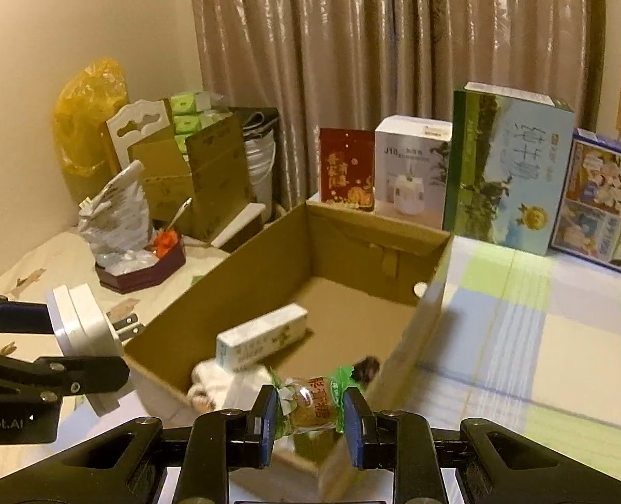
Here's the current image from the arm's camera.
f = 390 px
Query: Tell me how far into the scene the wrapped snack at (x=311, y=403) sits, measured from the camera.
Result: 0.13 m
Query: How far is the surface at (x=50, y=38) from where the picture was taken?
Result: 1.17 m
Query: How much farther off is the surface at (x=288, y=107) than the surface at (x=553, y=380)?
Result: 1.31 m
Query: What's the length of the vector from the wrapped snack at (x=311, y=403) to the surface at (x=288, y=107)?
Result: 1.74 m
